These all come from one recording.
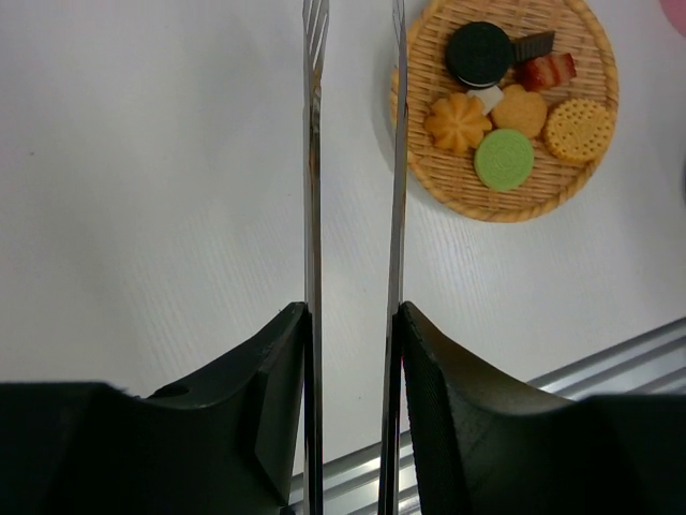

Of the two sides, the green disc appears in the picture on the right.
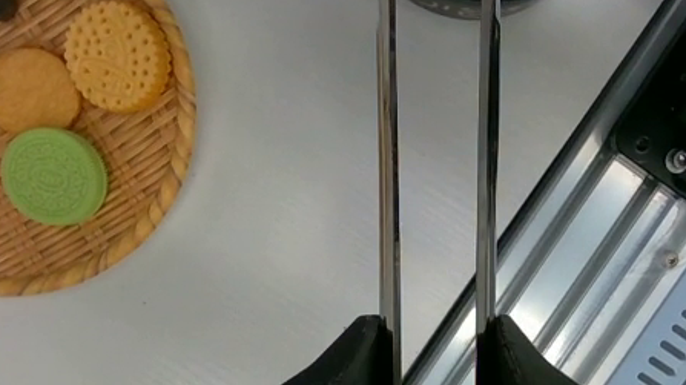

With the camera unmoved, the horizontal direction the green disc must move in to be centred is right.
